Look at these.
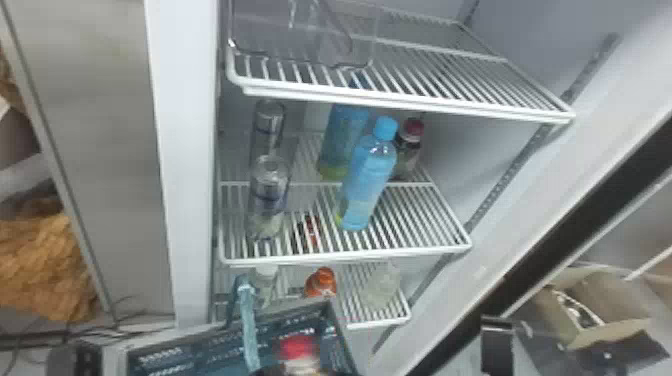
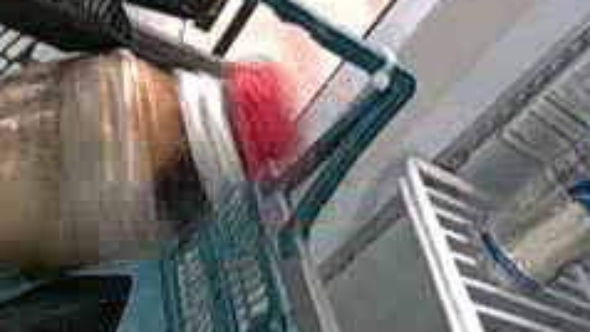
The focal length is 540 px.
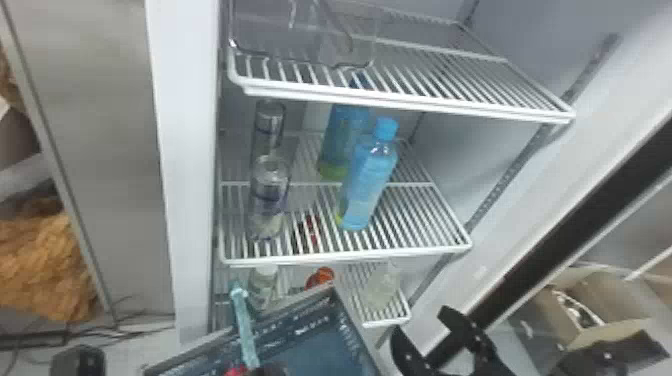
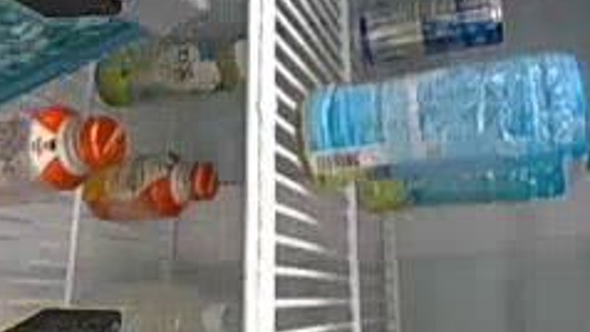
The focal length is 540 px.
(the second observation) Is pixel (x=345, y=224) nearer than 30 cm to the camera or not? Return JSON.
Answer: {"result": false}
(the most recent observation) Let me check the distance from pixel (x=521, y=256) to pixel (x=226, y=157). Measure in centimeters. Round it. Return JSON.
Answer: {"result_cm": 36}
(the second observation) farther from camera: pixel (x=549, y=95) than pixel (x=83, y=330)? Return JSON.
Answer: {"result": true}
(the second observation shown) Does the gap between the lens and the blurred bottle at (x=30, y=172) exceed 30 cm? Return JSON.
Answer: {"result": false}
